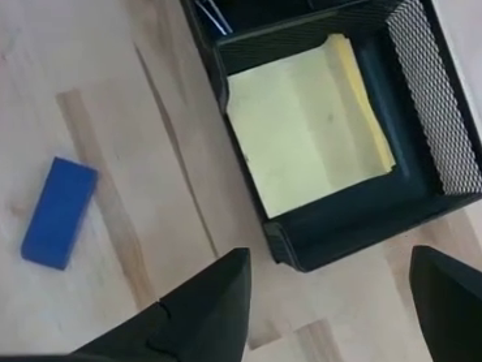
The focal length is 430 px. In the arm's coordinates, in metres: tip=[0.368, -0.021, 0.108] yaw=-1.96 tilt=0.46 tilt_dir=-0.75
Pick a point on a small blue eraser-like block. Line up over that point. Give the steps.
Small blue eraser-like block: at (57, 210)
Going straight down, the gripper lands at: (294, 254)
Error right in the image ≈ -0.106 m
Error up in the image ≈ 0.019 m
Image right, in the arm's axes = (cos(yaw), sin(yaw)) = (cos(-1.96), sin(-1.96)) = (-0.379, -0.925)
Image up, in the arm's axes = (-sin(yaw), cos(yaw)) = (0.925, -0.379)
Move = error right × image right + error up × image up = -0.106 × (-0.379, -0.925) + 0.019 × (0.925, -0.379) = (0.058, 0.091) m
Goal = tip + move = (0.368, -0.021) + (0.058, 0.091) = (0.426, 0.070) m
Distance to move = √(0.058² + 0.091²) = 0.108 m
Lined up before moving (within 0.02 m)? 0.108 ≥ 0.02, so no
